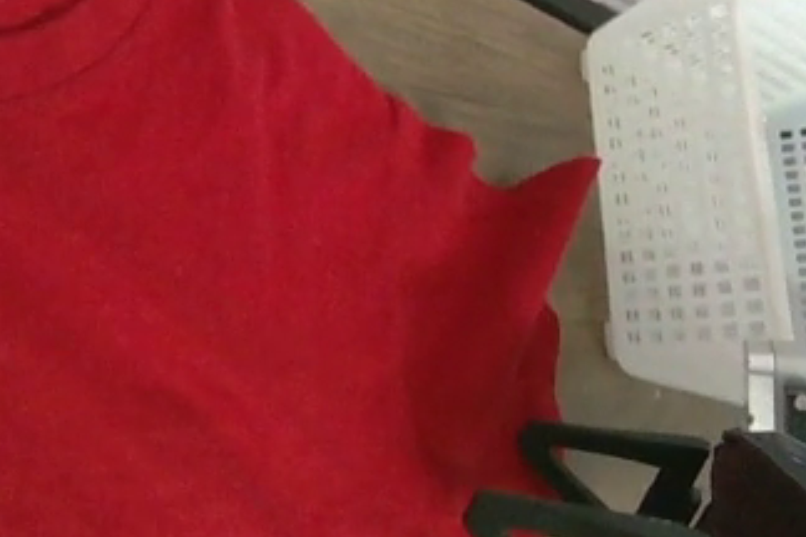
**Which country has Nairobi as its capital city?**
Nairobi is the capital city of Kenya.

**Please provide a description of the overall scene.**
A red garment is spread over a brownish surface and occupies much of the view. A white perforated container stands at the upper right, and the dark fingers of a gripper reach in from the lower right.

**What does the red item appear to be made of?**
Soft fabric

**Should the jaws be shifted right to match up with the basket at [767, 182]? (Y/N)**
Y

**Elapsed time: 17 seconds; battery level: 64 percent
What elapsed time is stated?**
The stated elapsed time is 17 seconds.

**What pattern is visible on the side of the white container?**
The side of the white container has rows of small holes.

